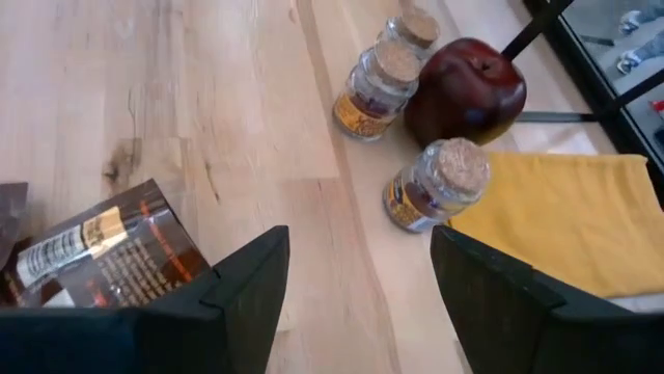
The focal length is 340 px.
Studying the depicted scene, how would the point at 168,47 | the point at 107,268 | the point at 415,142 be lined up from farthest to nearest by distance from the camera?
1. the point at 415,142
2. the point at 168,47
3. the point at 107,268

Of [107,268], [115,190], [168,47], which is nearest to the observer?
[107,268]

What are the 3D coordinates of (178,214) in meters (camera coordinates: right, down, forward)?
(-0.079, 0.015, 0.174)

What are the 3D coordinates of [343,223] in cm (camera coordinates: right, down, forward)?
(0.8, 2.3, 20.3)

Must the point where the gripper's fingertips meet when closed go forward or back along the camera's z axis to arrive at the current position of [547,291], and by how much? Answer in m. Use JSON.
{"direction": "back", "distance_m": 0.046}

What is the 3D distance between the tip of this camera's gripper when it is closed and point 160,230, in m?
0.090

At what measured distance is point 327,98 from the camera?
0.798 ft

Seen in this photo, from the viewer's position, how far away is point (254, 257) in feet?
0.266

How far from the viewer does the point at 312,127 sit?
0.228m

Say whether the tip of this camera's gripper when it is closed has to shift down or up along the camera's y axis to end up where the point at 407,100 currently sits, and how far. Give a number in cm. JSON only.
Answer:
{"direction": "up", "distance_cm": 7.1}

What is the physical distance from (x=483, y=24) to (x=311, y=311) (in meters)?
0.354

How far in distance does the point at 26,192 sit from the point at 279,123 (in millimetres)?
131

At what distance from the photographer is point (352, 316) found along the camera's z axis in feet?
0.592

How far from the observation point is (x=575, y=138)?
32.6 centimetres

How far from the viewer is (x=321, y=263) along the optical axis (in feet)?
0.617

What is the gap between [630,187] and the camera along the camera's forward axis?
29.8cm

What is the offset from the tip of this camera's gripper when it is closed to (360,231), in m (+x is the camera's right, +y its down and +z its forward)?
(0.007, 0.009, 0.096)

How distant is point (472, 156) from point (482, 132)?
3.7 centimetres

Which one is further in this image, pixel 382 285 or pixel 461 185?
pixel 382 285

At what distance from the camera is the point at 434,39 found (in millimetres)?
216

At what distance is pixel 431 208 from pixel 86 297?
6.46 inches

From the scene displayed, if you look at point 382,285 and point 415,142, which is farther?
point 415,142

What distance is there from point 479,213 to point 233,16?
0.229 m

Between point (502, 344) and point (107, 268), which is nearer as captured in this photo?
point (502, 344)

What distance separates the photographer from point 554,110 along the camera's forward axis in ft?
1.099

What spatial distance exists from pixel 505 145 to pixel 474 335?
0.244 metres

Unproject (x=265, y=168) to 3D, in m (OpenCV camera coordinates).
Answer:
(-0.040, -0.010, 0.202)
